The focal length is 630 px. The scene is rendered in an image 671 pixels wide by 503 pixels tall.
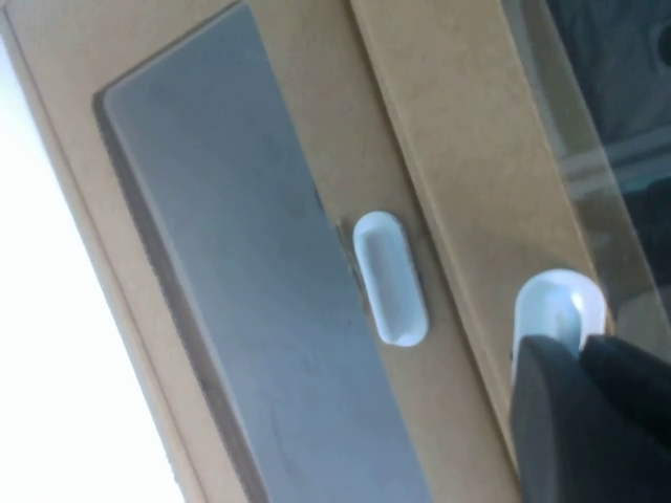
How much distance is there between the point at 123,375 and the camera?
9.49 inches

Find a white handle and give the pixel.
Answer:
(559, 299)
